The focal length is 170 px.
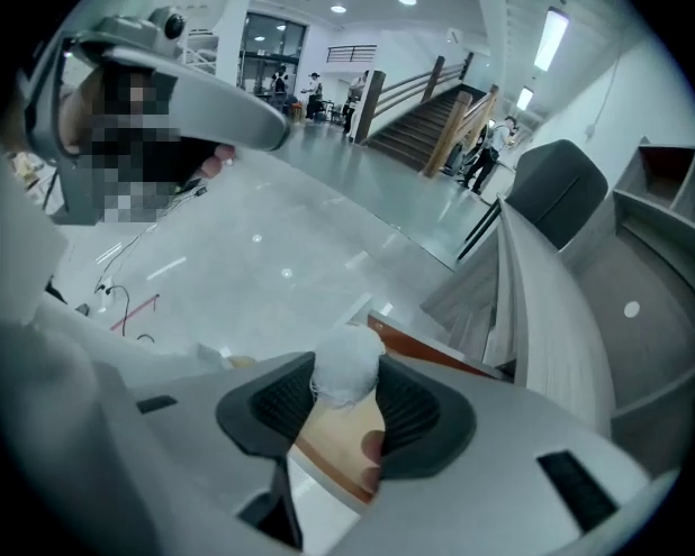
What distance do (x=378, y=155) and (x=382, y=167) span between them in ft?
2.146

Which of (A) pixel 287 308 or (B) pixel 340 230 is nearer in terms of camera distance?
(A) pixel 287 308

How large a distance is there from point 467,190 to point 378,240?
2.804 metres

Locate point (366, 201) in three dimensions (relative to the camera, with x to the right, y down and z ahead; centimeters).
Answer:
(12.6, -52.5, 108.8)

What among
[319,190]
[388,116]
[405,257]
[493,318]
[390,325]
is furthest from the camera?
[388,116]

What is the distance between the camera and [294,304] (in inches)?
31.95

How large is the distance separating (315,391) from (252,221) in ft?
4.224

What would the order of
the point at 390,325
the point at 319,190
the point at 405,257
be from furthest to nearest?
the point at 319,190 → the point at 405,257 → the point at 390,325

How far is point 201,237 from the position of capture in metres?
0.908

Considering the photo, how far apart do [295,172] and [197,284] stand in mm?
1124

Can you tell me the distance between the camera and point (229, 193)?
48.83 inches

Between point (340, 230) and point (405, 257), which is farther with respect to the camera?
point (340, 230)

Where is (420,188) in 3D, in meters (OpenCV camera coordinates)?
(0.802, -0.994, 1.638)

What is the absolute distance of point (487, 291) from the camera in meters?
0.633

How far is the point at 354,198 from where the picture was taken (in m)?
1.084

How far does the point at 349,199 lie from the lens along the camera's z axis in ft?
3.467

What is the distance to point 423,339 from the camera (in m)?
0.190

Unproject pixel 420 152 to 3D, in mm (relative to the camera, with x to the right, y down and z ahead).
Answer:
(1168, -2029, 2197)

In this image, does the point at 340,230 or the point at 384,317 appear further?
the point at 340,230

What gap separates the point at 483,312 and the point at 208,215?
6.101ft

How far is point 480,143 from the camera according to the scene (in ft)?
6.222

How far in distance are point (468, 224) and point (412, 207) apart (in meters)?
0.654

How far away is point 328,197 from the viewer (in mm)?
1153
